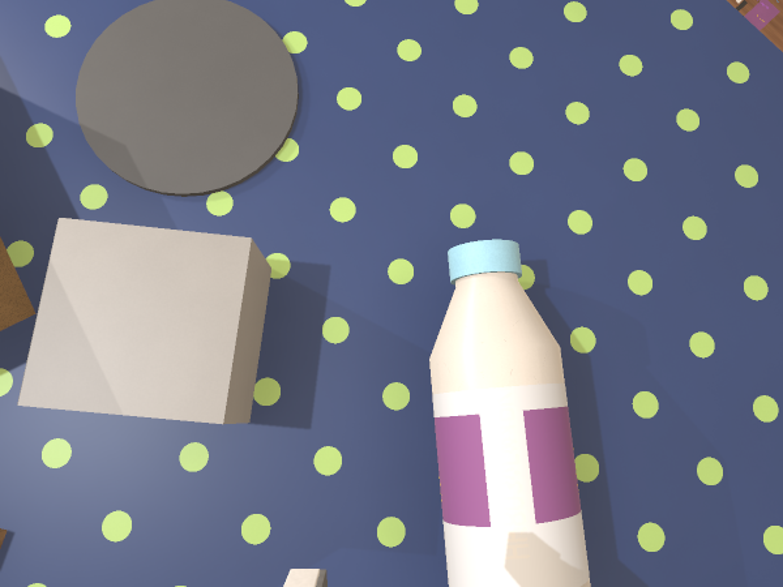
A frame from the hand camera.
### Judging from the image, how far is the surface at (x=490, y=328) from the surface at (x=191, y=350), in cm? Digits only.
10.9

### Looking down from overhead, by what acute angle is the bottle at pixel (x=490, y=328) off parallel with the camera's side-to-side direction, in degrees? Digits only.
86

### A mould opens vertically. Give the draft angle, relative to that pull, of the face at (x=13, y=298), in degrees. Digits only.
0

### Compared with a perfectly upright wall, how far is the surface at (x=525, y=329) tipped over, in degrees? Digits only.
57

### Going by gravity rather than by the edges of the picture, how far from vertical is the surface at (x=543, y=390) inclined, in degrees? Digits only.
62

